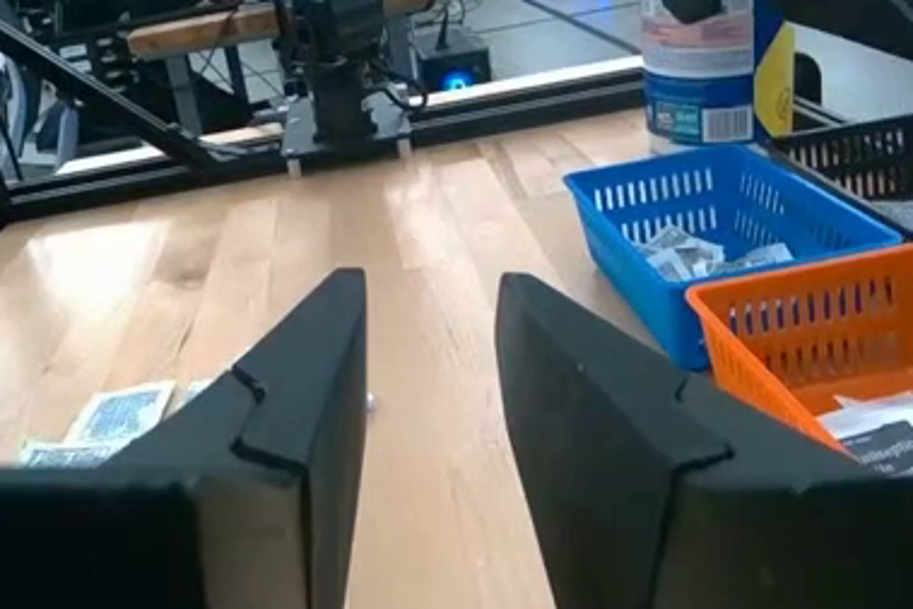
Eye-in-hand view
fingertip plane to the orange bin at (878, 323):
22.3 centimetres.
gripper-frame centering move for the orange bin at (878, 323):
Right 23.1 centimetres; down 12.9 centimetres.
